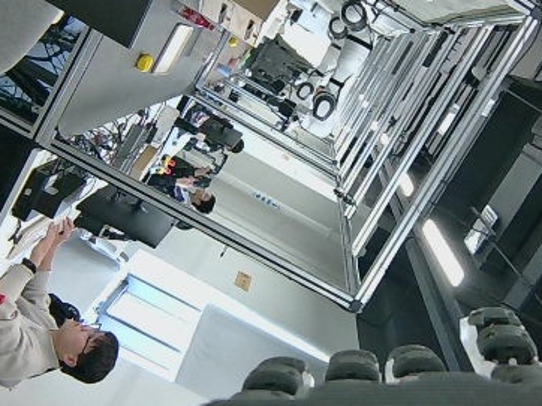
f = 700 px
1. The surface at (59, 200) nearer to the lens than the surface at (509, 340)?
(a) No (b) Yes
(a) No
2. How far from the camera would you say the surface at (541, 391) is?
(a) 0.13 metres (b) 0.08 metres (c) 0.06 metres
(a) 0.13 metres
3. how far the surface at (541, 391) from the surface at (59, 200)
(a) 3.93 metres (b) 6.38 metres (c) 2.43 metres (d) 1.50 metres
(c) 2.43 metres
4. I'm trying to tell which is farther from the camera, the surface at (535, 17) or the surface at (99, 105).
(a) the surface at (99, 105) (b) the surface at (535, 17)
(a) the surface at (99, 105)
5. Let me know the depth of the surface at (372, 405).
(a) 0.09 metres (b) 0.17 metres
(b) 0.17 metres
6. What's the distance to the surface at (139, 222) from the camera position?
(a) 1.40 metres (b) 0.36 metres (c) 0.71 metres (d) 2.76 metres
(d) 2.76 metres
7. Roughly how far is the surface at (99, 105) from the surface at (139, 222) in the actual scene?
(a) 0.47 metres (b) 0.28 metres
(a) 0.47 metres
